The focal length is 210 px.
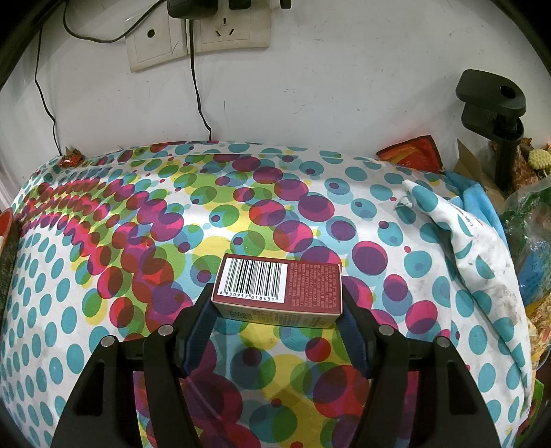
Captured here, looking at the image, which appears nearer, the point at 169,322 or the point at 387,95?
the point at 169,322

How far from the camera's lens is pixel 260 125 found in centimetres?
19.9

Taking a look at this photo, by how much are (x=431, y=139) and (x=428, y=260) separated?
171mm

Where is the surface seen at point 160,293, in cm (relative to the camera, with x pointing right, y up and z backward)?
(-7.6, -3.9, -12.3)

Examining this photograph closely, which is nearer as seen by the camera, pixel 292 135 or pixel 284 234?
pixel 284 234

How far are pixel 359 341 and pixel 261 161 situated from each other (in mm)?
188

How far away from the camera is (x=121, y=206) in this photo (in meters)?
0.173

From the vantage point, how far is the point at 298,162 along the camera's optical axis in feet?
0.690

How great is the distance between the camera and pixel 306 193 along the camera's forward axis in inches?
7.12

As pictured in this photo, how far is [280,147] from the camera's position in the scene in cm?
21.8

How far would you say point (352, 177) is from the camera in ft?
0.648

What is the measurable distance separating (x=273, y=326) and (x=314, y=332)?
0.024 meters

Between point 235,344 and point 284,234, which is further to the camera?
point 284,234

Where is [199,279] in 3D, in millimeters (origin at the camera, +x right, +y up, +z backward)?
(-49, -30, -130)

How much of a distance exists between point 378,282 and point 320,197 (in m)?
0.087

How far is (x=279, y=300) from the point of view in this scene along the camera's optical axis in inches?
3.62

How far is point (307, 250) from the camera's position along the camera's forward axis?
14.6 cm

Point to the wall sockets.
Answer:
(198, 38)

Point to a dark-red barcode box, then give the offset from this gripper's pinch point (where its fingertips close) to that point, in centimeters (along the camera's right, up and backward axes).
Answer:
(279, 288), offset (0.1, 1.2, 3.4)
